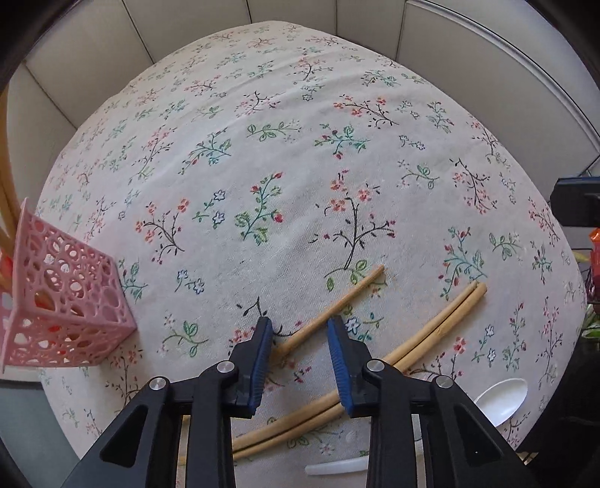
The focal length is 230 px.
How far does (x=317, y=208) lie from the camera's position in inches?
5.84

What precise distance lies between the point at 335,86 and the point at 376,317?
0.731ft

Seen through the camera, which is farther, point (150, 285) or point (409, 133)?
point (409, 133)

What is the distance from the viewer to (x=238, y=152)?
16.7 cm

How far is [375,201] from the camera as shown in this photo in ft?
0.484

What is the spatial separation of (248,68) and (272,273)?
28.1 centimetres

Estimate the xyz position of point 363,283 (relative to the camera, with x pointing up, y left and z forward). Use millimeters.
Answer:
(-11, -36, 132)

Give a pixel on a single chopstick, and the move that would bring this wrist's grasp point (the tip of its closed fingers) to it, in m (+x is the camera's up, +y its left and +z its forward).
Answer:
(338, 304), offset (0.011, -0.021, -0.001)

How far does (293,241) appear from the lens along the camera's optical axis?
5.63 inches

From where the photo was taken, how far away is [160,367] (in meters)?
0.124

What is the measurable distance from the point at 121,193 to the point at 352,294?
9.19 inches

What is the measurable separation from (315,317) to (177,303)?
90 mm

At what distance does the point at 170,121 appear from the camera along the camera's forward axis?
0.198m

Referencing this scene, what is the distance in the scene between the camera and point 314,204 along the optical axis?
0.149 meters

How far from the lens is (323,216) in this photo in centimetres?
14.6

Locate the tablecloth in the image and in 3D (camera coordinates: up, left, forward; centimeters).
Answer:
(300, 169), at (6.8, 0.1, 15.8)

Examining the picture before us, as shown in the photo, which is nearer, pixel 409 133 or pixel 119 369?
pixel 119 369

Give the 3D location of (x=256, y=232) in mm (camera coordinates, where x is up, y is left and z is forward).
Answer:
(20, 29, 146)

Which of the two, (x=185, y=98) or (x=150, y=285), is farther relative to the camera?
(x=185, y=98)
